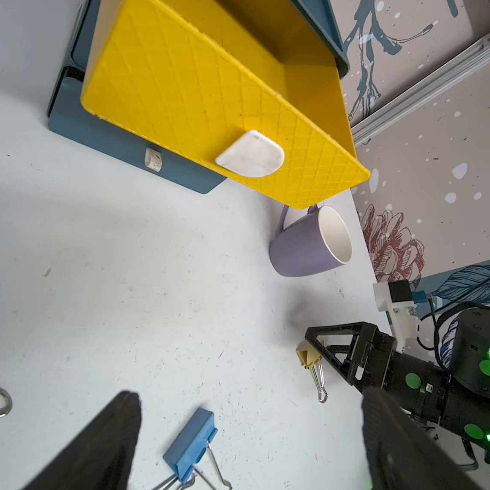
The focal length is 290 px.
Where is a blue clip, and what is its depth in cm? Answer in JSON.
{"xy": [184, 454], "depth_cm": 25.1}
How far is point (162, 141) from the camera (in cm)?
17.3
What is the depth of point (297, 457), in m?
0.359
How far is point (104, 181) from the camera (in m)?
0.305
